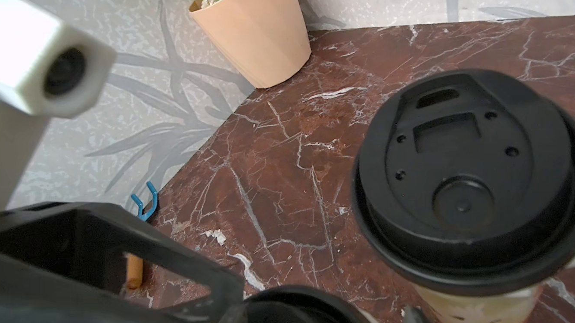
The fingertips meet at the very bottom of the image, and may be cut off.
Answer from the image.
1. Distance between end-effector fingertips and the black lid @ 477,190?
2.6 inches
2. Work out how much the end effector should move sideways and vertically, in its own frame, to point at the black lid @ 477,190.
2.1 inches right and 1.3 inches up
